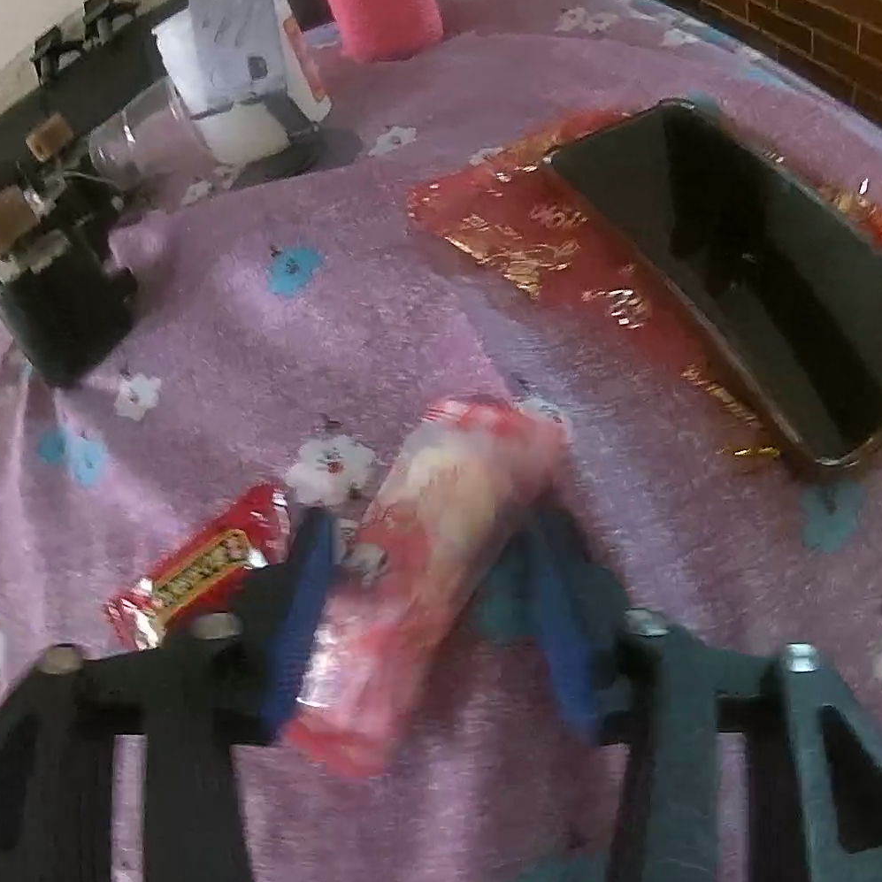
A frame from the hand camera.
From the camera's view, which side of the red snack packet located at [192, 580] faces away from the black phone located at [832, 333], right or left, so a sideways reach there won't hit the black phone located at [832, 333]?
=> left
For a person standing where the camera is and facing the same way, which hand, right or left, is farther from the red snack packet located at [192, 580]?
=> right
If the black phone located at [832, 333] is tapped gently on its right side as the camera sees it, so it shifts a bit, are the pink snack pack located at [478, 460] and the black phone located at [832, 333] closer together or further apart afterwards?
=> closer together
